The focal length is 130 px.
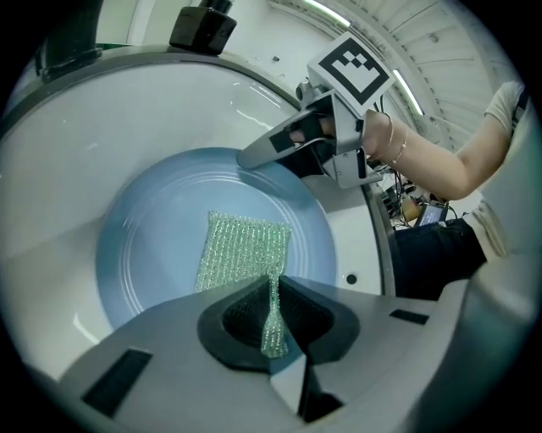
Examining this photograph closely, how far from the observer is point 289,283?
0.09 meters

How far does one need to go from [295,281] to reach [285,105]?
25.0 cm

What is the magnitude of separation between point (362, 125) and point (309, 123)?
0.05 metres

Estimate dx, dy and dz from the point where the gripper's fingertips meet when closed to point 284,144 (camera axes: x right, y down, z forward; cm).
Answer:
(0.5, -12.4, 0.7)

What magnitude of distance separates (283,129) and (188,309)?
0.15 meters

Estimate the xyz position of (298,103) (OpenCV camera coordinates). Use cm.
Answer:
(4.5, -18.3, 16.7)

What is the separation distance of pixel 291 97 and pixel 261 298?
270 mm

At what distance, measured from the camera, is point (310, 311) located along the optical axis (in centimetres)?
6.8

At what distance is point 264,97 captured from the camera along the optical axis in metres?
0.17

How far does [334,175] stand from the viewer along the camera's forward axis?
0.464ft

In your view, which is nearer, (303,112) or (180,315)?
(180,315)

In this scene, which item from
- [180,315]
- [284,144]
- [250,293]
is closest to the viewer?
[180,315]

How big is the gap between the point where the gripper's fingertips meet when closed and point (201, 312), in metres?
0.07

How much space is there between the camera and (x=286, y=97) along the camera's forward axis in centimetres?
16.4

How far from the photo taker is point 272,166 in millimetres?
149

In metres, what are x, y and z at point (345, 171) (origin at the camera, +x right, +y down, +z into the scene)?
(0.086, -0.051, 0.132)

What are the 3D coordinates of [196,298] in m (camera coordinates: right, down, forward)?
(-0.045, 0.051, 0.062)

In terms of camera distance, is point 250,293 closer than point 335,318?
No

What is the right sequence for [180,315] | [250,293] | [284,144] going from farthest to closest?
[284,144], [250,293], [180,315]

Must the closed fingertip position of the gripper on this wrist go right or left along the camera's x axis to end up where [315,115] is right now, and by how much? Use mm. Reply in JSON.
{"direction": "right", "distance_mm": 33}

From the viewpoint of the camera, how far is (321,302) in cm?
6.3

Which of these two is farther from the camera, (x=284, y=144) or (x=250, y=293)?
(x=284, y=144)

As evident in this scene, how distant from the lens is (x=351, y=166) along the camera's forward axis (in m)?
0.13

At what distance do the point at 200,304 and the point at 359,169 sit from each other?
19.6cm

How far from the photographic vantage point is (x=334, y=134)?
0.10 metres
